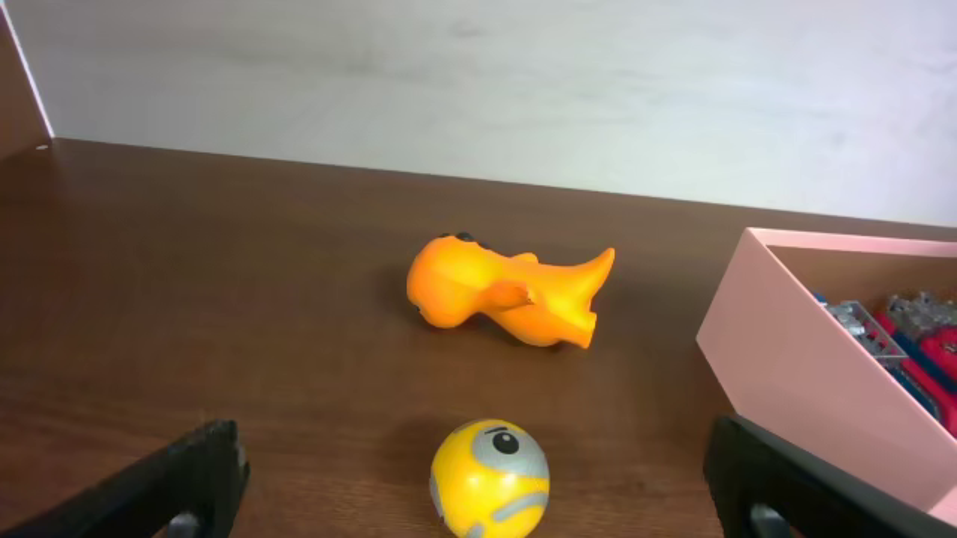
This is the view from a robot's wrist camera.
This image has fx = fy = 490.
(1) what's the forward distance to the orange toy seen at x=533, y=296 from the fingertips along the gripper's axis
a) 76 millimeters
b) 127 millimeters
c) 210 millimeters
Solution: c
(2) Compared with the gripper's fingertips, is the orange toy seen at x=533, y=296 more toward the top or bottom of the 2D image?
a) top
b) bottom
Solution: a
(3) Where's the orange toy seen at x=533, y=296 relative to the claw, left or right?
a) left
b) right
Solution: b
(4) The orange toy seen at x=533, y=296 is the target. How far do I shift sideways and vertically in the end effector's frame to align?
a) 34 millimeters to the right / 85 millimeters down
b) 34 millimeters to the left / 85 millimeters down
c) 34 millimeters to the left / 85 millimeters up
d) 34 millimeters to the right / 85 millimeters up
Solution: a
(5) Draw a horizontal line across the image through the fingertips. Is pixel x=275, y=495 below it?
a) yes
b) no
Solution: a
